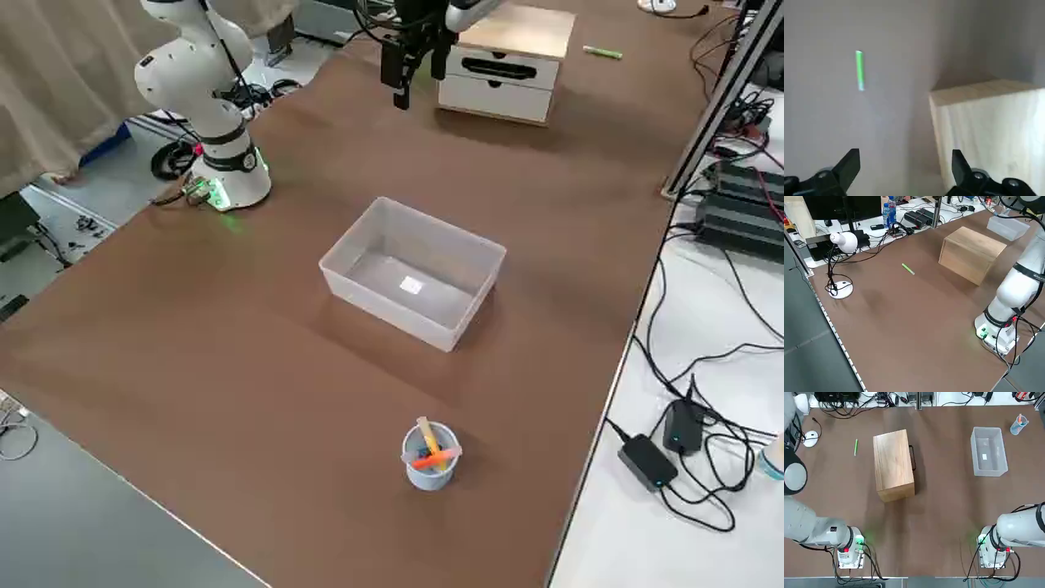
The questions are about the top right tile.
What's the move from fingertips to the green stick at x=859, y=69, per gripper axis? That's 18.4 centimeters left, 10.5 centimeters up and 38.6 centimeters forward.
